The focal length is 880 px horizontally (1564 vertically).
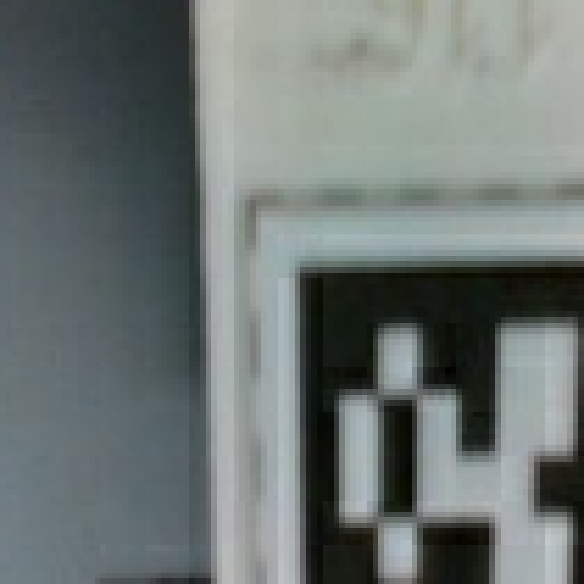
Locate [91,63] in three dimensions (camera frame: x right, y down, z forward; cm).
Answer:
(-2.6, -1.7, 11.6)

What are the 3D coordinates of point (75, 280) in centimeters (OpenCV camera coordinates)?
(-2.9, -0.1, 12.2)

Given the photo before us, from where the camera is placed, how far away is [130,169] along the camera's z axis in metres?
0.12

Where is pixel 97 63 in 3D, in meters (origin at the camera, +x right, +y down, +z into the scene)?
(-0.025, -0.017, 0.116)

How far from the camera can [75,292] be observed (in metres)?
0.12

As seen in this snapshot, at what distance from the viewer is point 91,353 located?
0.12 metres

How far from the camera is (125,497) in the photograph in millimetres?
128

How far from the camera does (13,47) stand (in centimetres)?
11.6

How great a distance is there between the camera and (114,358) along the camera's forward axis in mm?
124

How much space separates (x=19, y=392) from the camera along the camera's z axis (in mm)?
126

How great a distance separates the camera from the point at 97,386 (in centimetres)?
12.5

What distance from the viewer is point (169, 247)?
0.12 meters
